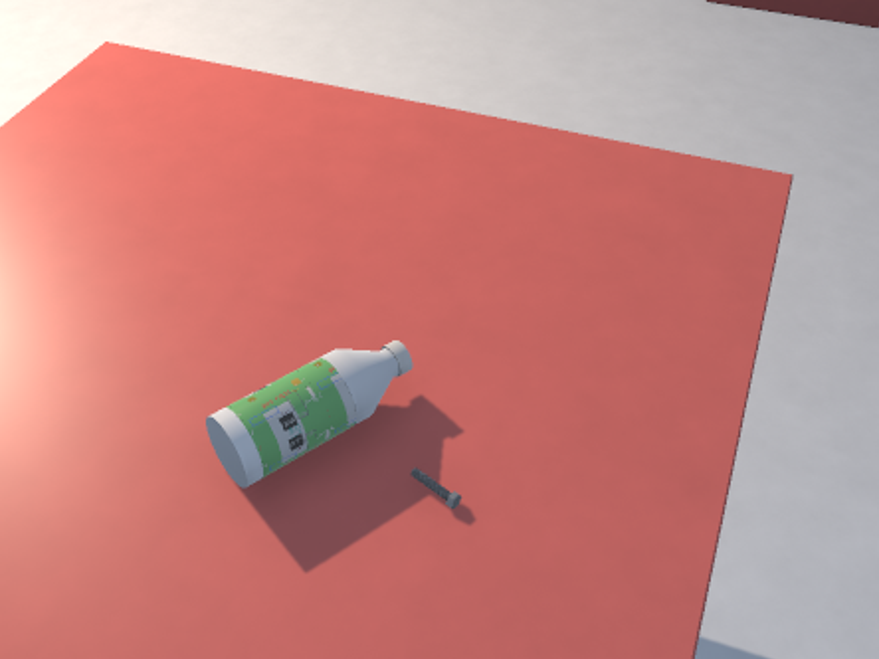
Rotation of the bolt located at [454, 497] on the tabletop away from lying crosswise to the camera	42°
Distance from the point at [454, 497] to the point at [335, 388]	13.1 centimeters
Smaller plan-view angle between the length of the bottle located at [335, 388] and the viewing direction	52°
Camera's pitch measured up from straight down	46°
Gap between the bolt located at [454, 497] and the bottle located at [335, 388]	6.2 centimeters
